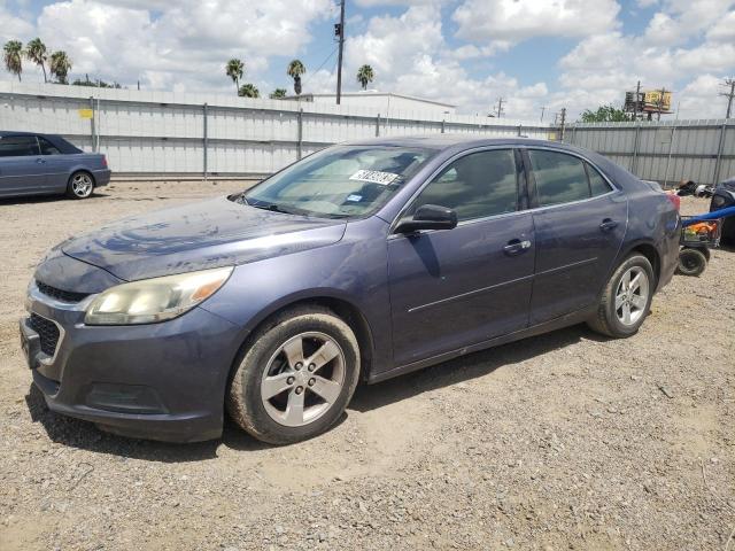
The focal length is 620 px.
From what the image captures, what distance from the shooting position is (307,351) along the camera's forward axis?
3146mm

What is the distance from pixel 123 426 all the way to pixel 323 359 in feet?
3.21

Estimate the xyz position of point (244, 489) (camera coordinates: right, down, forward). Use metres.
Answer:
(-0.55, 0.96, 2.77)

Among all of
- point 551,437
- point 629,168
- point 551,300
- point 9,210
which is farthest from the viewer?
point 629,168

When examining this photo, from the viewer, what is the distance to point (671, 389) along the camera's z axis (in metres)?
4.02

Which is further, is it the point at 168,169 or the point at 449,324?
the point at 168,169

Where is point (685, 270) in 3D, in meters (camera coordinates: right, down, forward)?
(3.69, -0.06, 7.22)

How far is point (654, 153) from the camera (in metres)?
21.3

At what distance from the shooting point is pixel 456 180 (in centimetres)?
379

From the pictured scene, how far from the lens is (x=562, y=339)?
16.3 ft

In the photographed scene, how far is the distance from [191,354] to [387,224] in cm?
125

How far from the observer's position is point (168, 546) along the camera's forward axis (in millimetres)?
2395

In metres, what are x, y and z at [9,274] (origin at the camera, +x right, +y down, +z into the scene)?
(-3.70, -0.01, 6.41)

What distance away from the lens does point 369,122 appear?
22219 millimetres

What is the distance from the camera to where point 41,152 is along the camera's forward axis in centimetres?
1269

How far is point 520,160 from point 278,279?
2.08 m

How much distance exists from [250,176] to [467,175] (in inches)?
686

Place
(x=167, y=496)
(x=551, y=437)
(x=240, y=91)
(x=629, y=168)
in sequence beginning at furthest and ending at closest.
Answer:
(x=240, y=91)
(x=629, y=168)
(x=551, y=437)
(x=167, y=496)

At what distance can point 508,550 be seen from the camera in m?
2.45

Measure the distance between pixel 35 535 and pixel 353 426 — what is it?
1.57 meters

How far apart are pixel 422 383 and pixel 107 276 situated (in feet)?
6.73

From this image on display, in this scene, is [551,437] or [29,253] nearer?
[551,437]

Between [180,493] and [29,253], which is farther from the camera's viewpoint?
[29,253]
